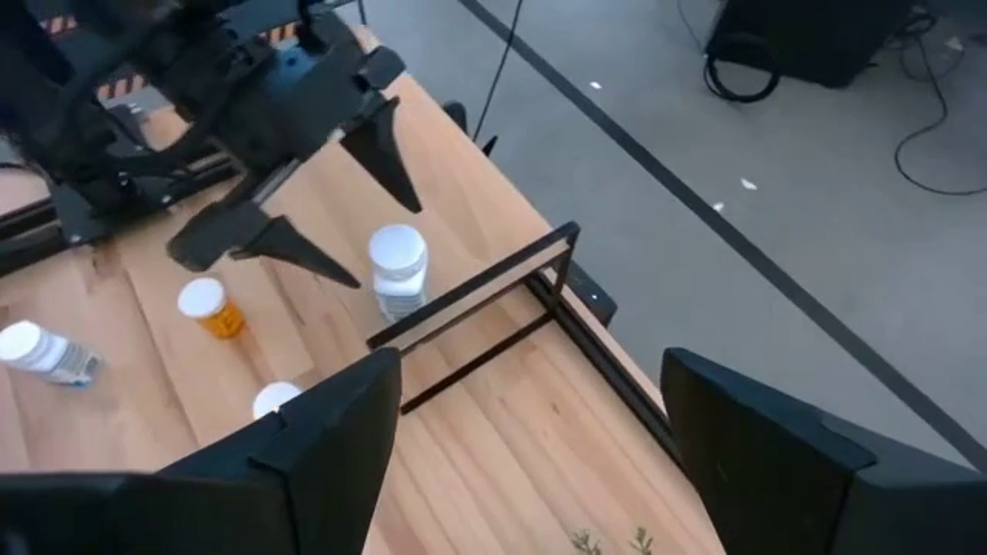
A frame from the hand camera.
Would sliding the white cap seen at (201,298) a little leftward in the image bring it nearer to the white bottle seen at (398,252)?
no

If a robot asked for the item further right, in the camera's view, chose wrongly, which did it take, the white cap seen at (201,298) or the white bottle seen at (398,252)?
the white cap

